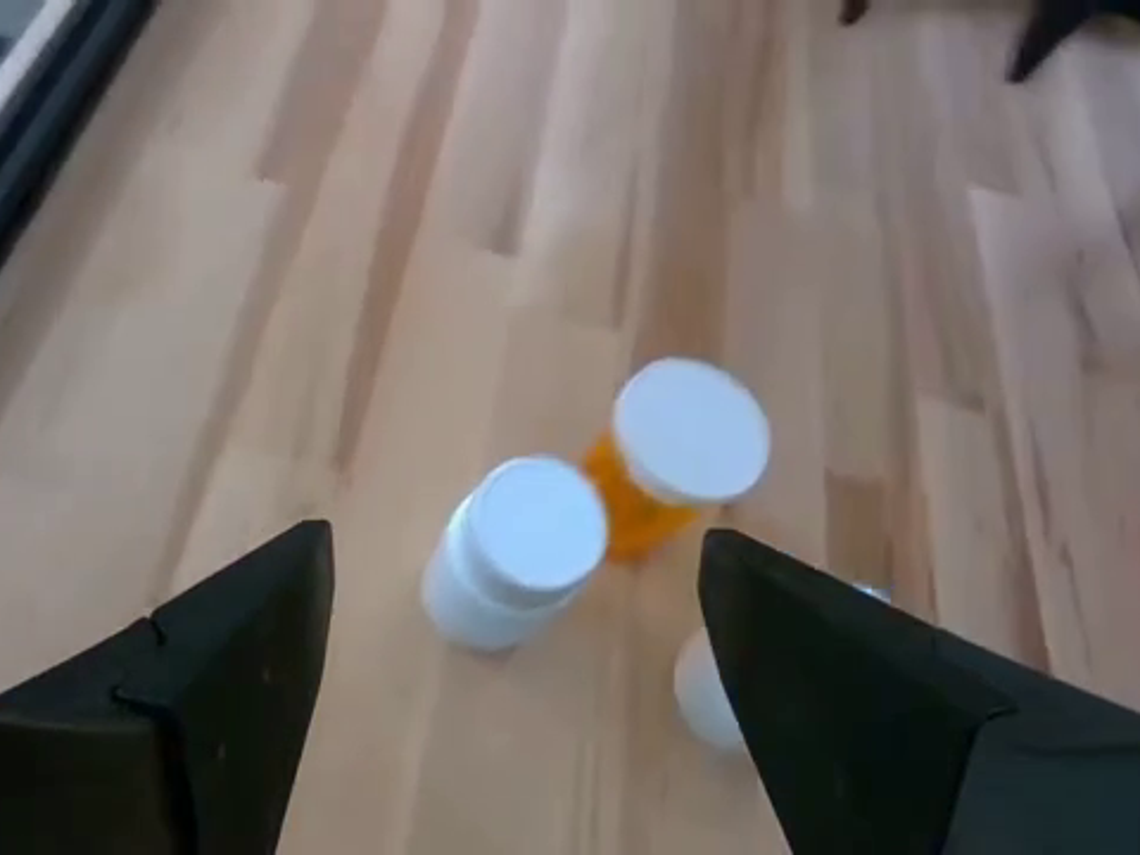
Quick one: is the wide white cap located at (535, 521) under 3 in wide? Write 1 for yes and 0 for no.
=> 1
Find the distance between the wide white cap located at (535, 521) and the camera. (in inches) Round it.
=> 8 in
